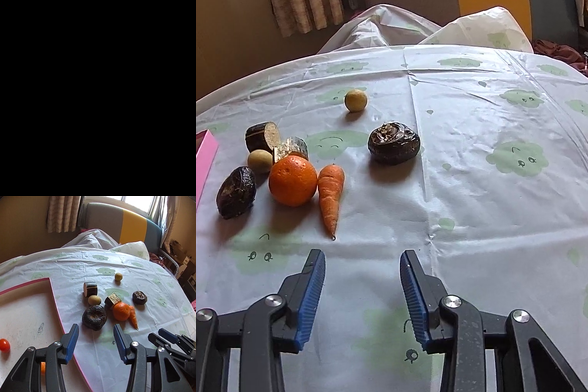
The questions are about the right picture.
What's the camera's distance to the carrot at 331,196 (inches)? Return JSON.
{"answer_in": 6.6}

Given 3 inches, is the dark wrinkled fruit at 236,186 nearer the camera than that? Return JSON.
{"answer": false}

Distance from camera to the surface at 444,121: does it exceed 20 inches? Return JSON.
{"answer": false}

